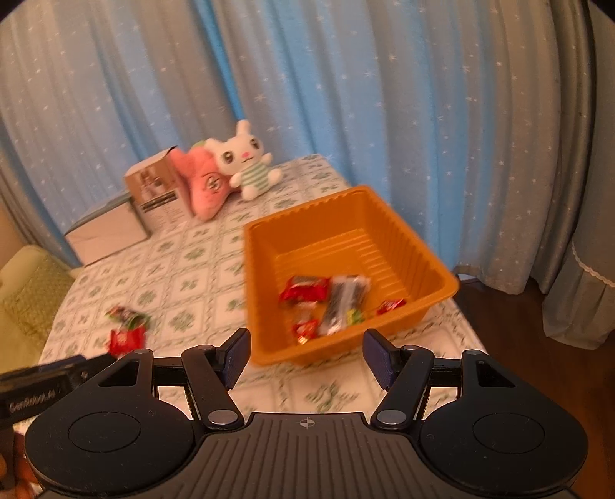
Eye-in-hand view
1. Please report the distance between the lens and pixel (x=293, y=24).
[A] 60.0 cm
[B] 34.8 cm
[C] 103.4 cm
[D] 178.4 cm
[A] 60.0 cm
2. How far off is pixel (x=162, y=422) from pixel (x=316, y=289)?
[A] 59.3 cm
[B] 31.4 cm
[B] 31.4 cm
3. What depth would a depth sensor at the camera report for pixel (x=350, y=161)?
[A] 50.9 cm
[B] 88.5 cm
[B] 88.5 cm
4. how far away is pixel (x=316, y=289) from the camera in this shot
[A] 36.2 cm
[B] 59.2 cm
[A] 36.2 cm
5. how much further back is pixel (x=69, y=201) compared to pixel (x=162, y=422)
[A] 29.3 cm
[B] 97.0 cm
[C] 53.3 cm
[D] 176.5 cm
[B] 97.0 cm
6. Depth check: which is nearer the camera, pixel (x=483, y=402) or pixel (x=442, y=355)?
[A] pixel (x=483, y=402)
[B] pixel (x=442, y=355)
[A] pixel (x=483, y=402)
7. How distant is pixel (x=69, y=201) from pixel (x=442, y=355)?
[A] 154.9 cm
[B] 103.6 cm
[A] 154.9 cm
